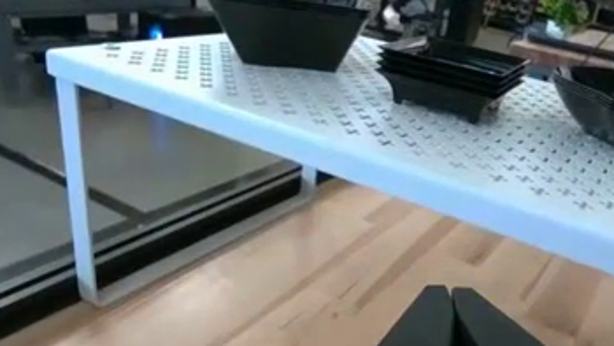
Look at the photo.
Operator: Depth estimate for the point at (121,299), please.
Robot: About 0.373 m from the camera.
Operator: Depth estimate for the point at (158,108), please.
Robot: About 0.270 m from the camera.
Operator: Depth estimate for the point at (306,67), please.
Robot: About 0.330 m from the camera.
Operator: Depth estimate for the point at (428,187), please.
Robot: About 0.197 m from the camera.
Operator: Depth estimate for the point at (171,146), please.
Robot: About 2.840 m from the camera.
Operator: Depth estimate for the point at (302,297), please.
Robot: About 0.385 m from the camera.
